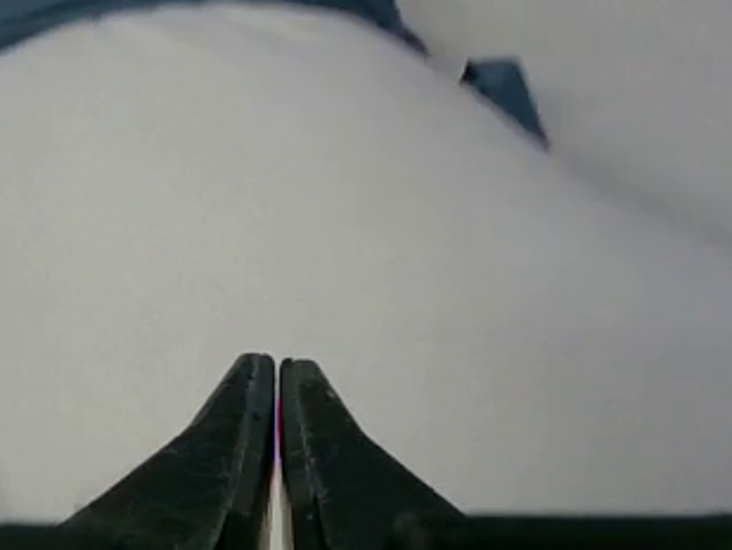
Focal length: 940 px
pixel x=62, y=496-pixel x=152, y=60 closer to camera	pixel x=62, y=496
the white pillow at pixel x=235, y=247 depth	34.8 cm
depth to pixel x=411, y=432	32.3 cm
pixel x=678, y=169 range from camera	49.4 cm
camera depth of pixel x=458, y=252	35.0 cm
pixel x=105, y=311 camera range	34.2 cm
pixel x=148, y=105 distance from lens	36.7 cm
